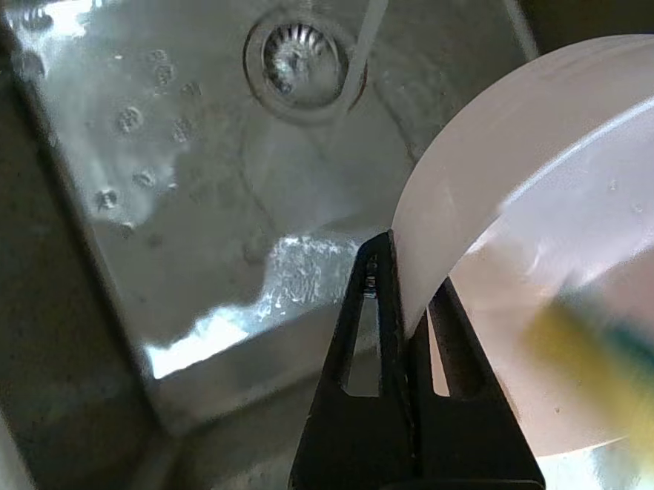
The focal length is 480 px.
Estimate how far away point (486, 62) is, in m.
0.50
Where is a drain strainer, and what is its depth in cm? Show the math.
Pixel: (296, 43)
Endpoints: (243, 51), (344, 79)
Span in pixels = √((344 - 243)² + (79 - 51)²) = 105 px
Physical span ≈ 9.8 cm
Distance = focal length · physical span / span in pixels = 480 · 9.8 / 105 = 44.8 cm
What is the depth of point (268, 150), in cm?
45.1
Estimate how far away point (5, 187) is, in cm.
29.9
